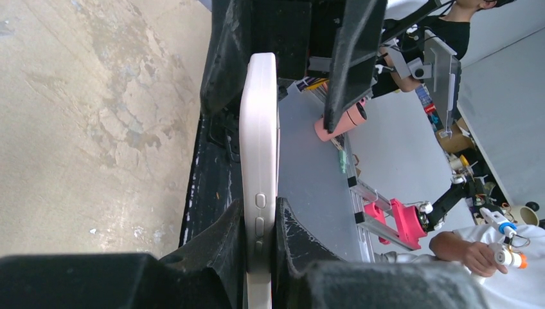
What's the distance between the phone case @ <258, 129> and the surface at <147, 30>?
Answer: 45 cm
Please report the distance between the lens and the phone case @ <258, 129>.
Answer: 9 cm
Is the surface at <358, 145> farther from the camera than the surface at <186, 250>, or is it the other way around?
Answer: the surface at <358, 145>
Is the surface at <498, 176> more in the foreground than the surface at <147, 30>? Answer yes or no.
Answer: no
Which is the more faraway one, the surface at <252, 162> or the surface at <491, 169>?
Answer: the surface at <491, 169>
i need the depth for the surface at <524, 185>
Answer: 235 cm
